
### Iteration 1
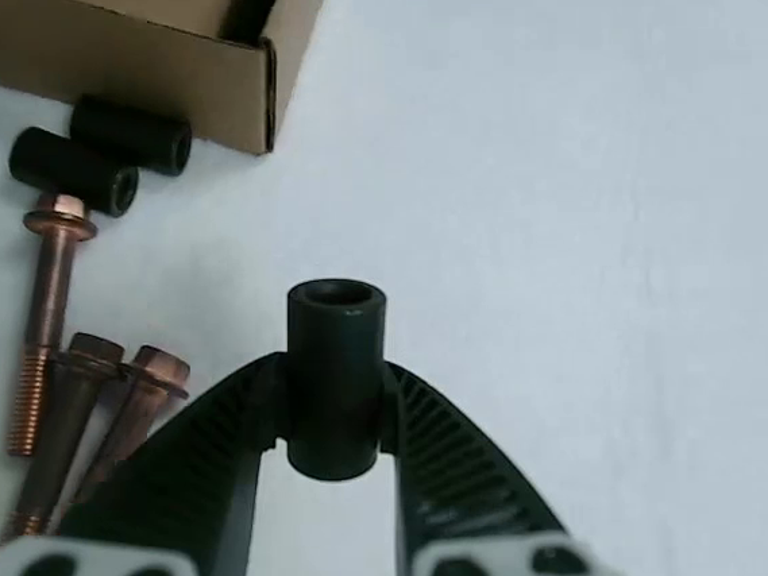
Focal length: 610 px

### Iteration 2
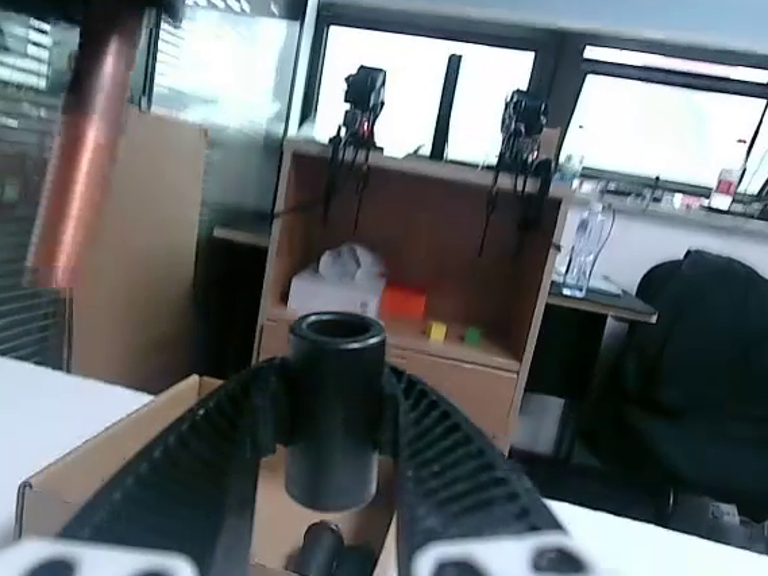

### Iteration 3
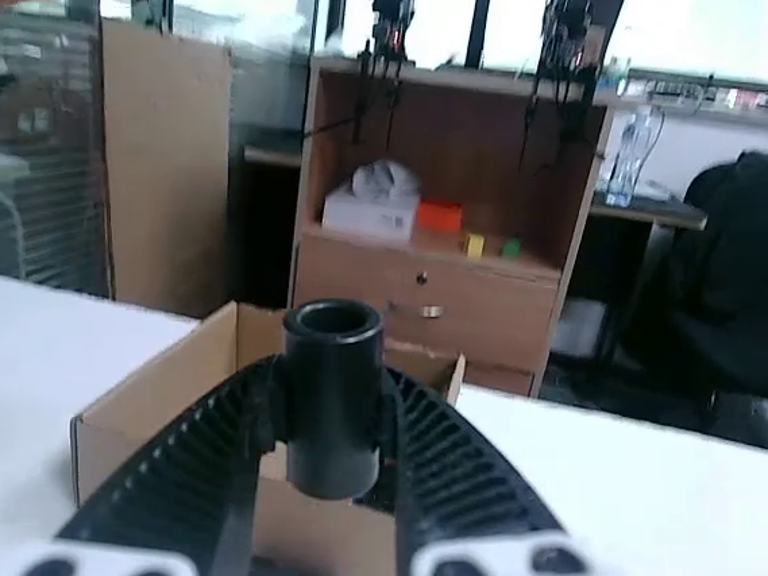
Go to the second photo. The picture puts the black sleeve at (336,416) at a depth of 12.7 centimeters.
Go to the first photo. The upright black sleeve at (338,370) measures 2.1 centimeters across.
